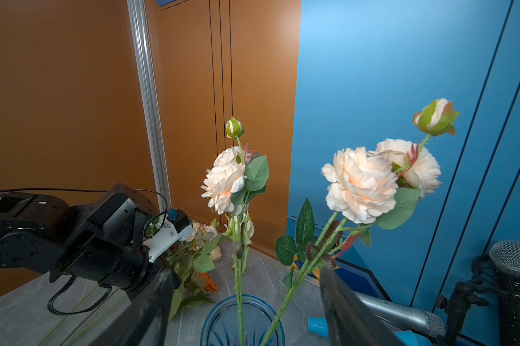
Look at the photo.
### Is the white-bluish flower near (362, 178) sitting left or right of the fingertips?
With the gripper as reference, the white-bluish flower near (362, 178) sits to the right.

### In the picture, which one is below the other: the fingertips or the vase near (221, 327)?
The vase near (221, 327) appears below the fingertips in the picture.

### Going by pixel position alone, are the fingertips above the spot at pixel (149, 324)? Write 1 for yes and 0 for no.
1.

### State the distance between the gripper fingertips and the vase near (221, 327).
Right now, the vase near (221, 327) is 22.5 cm from the gripper tips.

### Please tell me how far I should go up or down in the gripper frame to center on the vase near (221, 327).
In the gripper frame, the vertical correction needed to align with the vase near (221, 327) is 20.7 cm down.

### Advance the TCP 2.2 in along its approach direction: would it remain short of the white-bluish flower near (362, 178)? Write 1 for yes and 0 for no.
1

